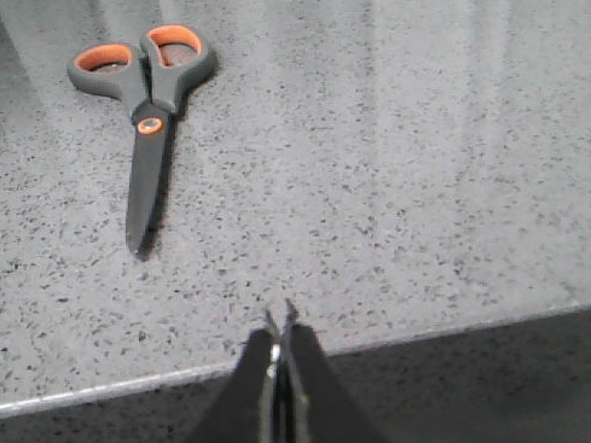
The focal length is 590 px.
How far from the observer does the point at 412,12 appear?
370 millimetres

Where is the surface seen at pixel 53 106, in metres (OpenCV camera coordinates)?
(-0.129, -0.061, 0.314)

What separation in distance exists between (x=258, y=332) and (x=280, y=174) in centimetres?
13.8

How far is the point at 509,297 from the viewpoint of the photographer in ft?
0.593

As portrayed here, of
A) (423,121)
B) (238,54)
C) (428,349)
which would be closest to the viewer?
(428,349)

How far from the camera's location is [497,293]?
0.598 feet

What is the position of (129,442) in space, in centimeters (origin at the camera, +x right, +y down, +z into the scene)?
(-4.9, 6.6, 17.7)

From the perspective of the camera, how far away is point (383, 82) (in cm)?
29.9

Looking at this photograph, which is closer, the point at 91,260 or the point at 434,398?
the point at 434,398

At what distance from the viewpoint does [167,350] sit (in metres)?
0.177

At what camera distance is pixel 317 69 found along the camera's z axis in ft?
1.050

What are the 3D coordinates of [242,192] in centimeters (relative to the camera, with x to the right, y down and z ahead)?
(-2.1, -1.2, 23.6)

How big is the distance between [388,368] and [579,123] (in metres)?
0.145

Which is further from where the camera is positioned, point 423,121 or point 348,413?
point 423,121

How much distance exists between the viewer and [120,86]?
30.3cm

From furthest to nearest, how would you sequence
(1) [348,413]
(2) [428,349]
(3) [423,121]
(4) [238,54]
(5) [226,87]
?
(4) [238,54]
(5) [226,87]
(3) [423,121]
(2) [428,349]
(1) [348,413]

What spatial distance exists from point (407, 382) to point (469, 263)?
43 mm

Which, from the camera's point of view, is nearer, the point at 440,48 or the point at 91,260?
the point at 91,260

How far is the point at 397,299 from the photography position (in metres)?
0.184

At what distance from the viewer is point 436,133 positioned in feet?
0.843

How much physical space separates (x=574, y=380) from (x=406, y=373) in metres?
0.055

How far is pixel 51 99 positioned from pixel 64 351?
19.0 centimetres

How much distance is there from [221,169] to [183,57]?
0.408 ft
